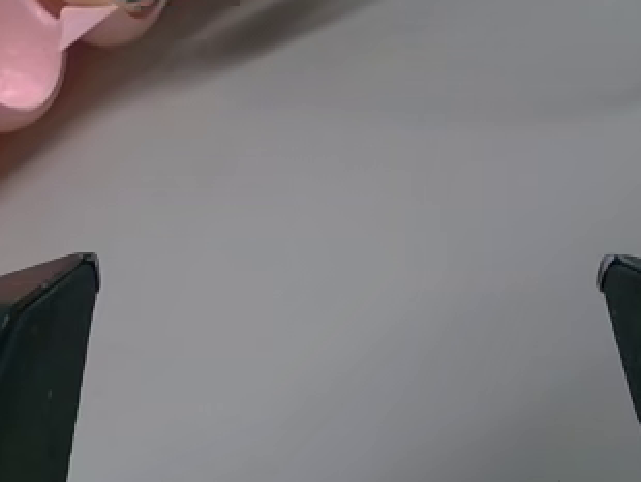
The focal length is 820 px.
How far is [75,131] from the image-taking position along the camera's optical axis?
243mm

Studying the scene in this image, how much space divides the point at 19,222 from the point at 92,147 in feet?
0.103

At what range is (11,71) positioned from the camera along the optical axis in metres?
0.236

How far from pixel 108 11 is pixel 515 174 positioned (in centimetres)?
12.2

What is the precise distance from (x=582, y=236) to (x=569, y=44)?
0.071 metres

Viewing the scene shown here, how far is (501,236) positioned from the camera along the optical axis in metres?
0.217

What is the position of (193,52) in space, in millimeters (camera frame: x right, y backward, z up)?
(-41, -260, 61)

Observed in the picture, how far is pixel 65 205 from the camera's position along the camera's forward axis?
0.746 ft

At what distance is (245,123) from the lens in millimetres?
242

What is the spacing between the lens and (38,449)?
0.245ft

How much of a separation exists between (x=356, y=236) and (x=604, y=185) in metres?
0.070

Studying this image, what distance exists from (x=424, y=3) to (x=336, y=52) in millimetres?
36

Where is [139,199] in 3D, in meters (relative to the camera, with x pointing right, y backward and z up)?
(-0.051, -0.228, 0.012)

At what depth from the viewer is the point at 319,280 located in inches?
8.26

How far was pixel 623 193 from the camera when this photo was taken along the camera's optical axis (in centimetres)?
22.5

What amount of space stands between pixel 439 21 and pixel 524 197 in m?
0.071

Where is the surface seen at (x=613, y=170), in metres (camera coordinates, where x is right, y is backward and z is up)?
(0.081, -0.229, 0.019)

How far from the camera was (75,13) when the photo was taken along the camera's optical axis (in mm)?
223
